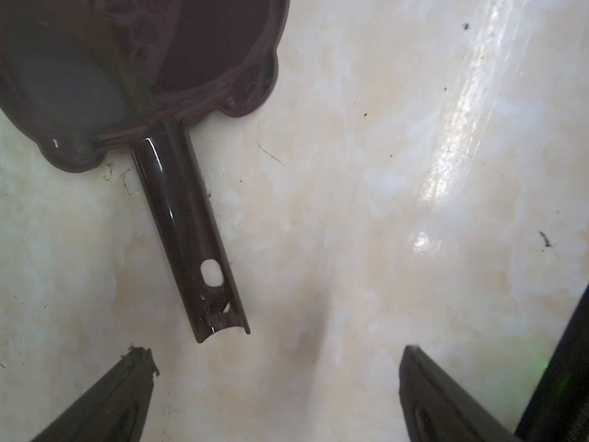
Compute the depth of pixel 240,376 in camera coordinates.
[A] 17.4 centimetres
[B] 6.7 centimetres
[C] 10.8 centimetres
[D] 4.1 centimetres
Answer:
A
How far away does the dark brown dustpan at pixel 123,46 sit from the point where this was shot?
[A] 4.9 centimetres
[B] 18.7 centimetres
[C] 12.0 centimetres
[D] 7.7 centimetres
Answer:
C
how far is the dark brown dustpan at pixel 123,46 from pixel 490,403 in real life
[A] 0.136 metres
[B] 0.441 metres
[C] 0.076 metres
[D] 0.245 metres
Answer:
D
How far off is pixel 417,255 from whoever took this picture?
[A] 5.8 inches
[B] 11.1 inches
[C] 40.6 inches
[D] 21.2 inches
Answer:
A
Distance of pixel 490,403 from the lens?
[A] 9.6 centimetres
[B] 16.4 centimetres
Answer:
B
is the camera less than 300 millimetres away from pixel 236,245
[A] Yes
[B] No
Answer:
A
